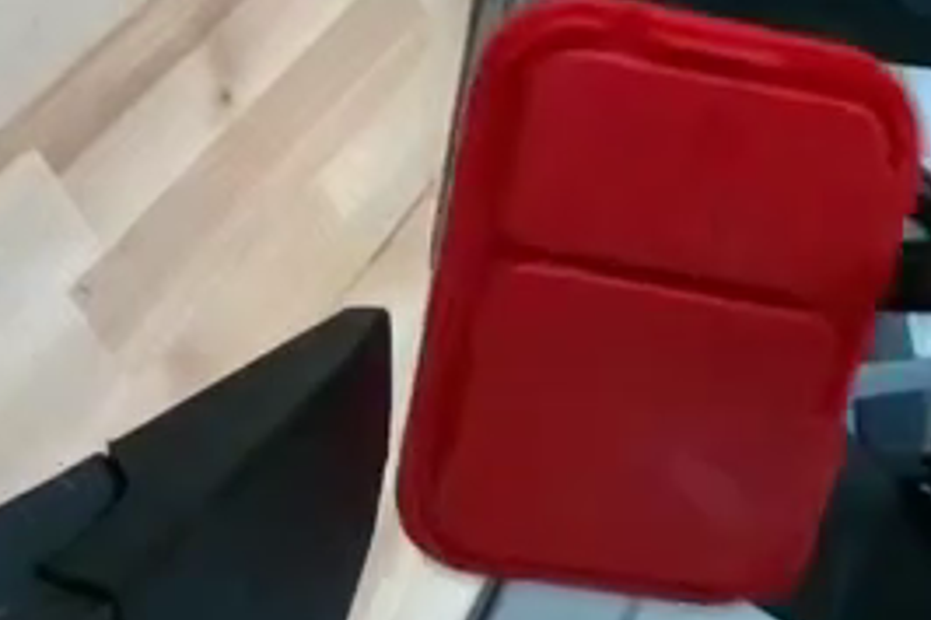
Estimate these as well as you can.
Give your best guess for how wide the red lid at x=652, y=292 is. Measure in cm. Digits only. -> 4.5
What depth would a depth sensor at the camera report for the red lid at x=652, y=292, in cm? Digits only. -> 11.3
